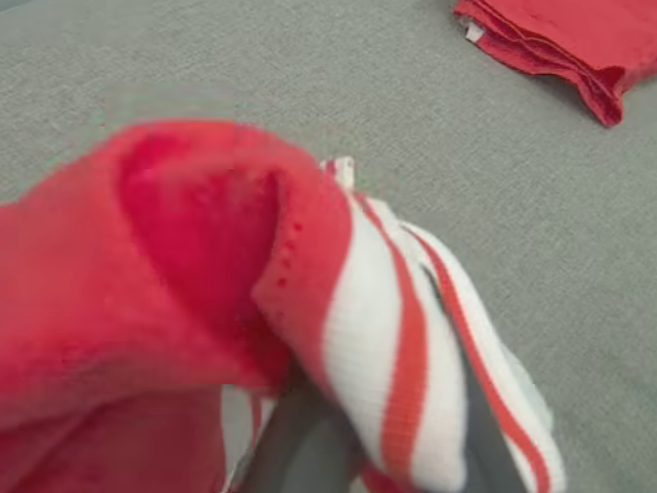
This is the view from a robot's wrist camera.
What's the camera depth reading for the spot at (164, 50)?
1) 780 millimeters
2) 385 millimeters
3) 1583 millimeters
Answer: 2) 385 millimeters
how far apart the spot at (579, 254) and the spot at (503, 239)
1) 77 millimeters
2) 51 millimeters
3) 33 millimeters
Answer: 2) 51 millimeters
Tell me how far it is between the spot at (607, 218) and the spot at (505, 35).
1) 98 millimeters
2) 145 millimeters
Answer: 2) 145 millimeters
How far from the camera would you say the spot at (607, 218) is?
1) 769 millimeters
2) 397 millimeters
3) 205 millimeters
Answer: 2) 397 millimeters
what is distance of the spot at (171, 59) to the camera
1) 163 millimeters
2) 379 millimeters
3) 249 millimeters
Answer: 2) 379 millimeters
Need to know the nearer one: the spot at (505, 35) or the spot at (503, 239).
1) the spot at (503, 239)
2) the spot at (505, 35)
Answer: 1) the spot at (503, 239)
